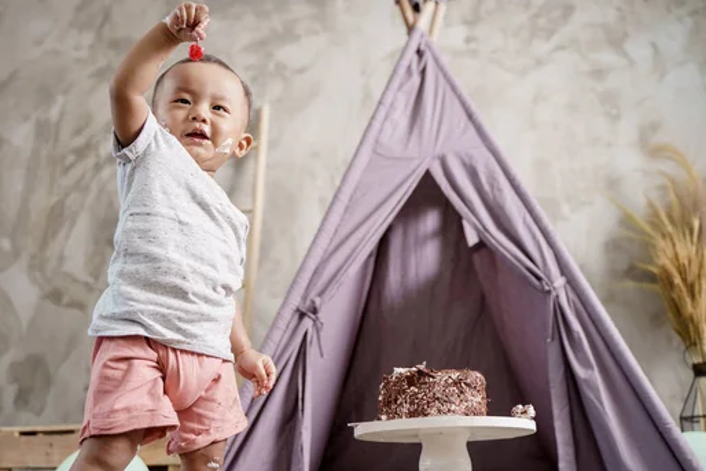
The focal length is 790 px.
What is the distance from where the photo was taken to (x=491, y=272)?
232cm

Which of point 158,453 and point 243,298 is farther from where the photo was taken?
point 243,298

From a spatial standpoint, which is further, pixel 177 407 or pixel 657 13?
pixel 657 13

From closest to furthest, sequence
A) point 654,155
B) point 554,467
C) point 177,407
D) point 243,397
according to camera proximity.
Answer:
point 177,407, point 243,397, point 554,467, point 654,155

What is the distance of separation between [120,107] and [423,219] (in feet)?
4.51

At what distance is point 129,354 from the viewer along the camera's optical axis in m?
1.15

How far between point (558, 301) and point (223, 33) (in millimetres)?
2055

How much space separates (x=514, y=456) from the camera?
2351 mm

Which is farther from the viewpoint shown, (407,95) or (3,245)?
(3,245)

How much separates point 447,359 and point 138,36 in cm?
207

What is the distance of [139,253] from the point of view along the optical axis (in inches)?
47.9

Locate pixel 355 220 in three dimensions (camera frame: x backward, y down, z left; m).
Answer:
(-2.13, -0.04, -0.01)

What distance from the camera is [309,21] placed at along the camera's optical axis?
3.34 metres

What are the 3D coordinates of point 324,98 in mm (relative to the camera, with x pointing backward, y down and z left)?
(-3231, -563, 116)

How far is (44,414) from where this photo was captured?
10.1 ft

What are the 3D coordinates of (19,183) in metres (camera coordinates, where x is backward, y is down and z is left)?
(-3.44, -0.23, 1.46)

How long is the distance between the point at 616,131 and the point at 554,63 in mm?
358

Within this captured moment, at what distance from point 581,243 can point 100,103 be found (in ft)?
6.91

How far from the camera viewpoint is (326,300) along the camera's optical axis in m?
2.04

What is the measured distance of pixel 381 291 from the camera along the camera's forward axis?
96.0 inches

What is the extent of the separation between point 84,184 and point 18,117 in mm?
521

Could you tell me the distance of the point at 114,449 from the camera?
3.68 feet

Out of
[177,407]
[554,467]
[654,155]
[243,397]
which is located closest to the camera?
[177,407]
